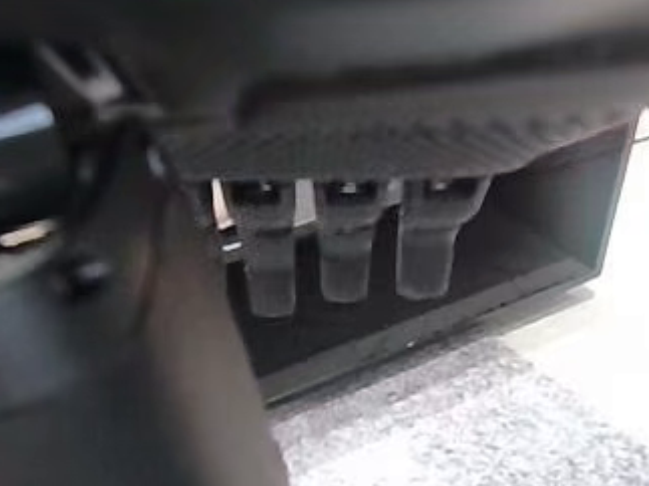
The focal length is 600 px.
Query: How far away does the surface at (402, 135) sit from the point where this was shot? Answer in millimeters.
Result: 70 millimeters
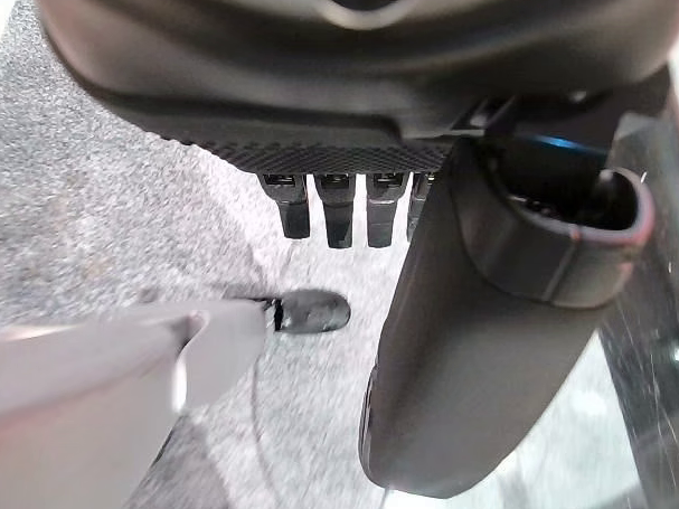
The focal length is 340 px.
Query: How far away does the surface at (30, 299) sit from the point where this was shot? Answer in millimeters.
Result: 485 millimeters
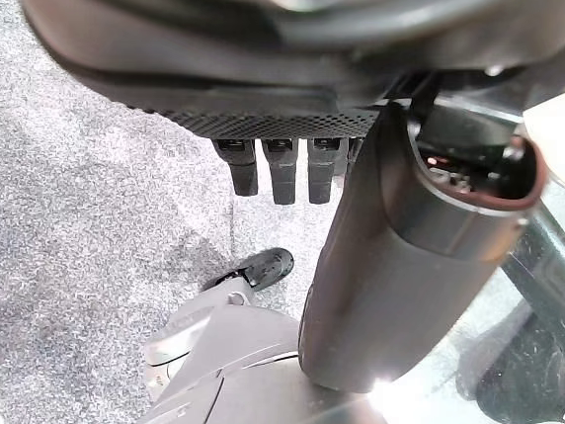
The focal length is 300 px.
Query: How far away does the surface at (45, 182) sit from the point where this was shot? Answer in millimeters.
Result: 577 millimeters
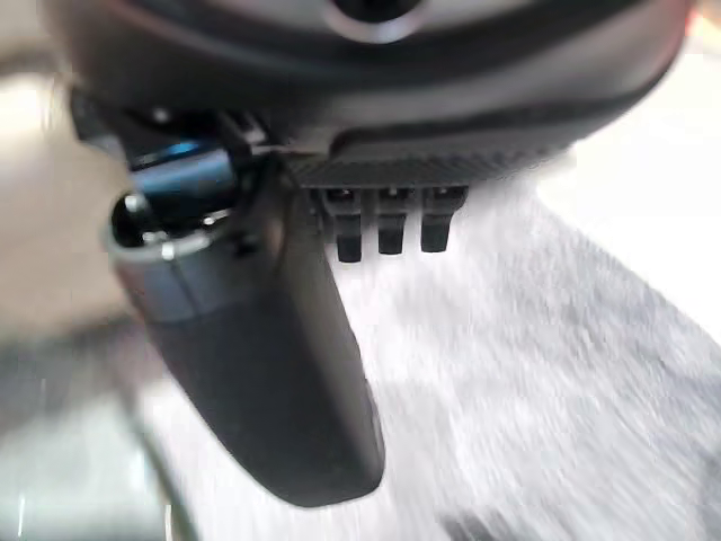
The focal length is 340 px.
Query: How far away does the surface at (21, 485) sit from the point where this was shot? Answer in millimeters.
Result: 462 millimeters
